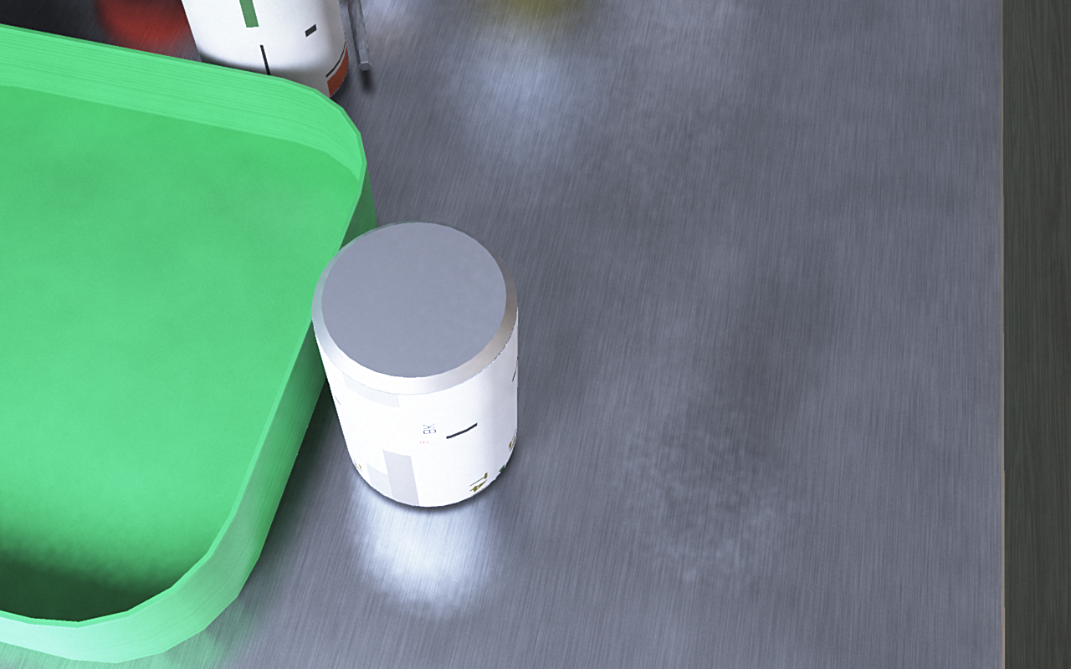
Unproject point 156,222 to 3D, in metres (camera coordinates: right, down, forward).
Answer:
(-0.183, -0.054, 0.563)

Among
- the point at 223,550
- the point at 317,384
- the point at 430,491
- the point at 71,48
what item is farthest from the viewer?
the point at 71,48

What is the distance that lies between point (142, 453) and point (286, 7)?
0.213 metres

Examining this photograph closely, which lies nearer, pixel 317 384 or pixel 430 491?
pixel 430 491

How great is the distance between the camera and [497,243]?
564 mm

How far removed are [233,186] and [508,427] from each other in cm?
20.4

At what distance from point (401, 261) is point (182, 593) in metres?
0.147

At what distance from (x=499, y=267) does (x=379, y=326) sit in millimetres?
49

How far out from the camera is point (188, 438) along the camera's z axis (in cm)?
50.5

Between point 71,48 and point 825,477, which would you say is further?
point 71,48

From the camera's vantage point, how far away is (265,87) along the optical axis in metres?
0.558

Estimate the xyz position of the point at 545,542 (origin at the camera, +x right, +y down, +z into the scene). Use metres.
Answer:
(0.004, 0.087, 0.487)

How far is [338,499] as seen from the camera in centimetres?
49.5

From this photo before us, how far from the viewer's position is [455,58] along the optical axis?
0.625 meters

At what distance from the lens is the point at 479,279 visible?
0.422m

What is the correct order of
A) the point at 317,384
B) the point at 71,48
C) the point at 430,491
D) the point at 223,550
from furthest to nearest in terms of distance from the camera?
1. the point at 71,48
2. the point at 317,384
3. the point at 430,491
4. the point at 223,550

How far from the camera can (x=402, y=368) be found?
1.321 feet

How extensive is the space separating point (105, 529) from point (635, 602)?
0.221 meters

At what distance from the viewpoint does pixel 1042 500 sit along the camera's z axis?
1.026m

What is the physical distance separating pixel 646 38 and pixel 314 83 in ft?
0.595

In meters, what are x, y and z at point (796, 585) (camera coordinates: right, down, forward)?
(0.107, 0.103, 0.479)

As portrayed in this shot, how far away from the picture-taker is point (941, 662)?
0.464 metres
